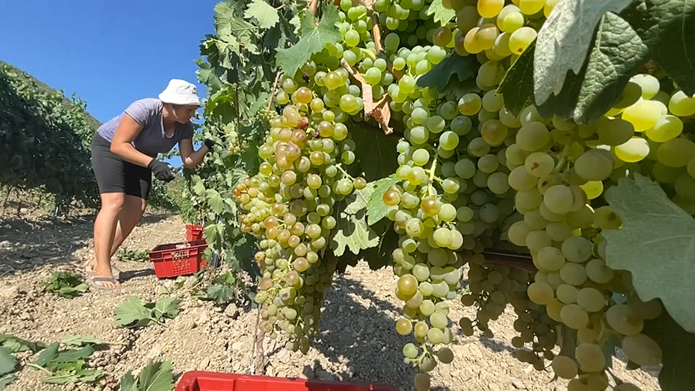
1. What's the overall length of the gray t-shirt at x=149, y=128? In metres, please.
0.61 m
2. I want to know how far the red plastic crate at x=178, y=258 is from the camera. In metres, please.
4.25 m
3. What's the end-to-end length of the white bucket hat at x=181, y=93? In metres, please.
0.24 m
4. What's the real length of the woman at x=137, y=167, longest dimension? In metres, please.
1.49 m
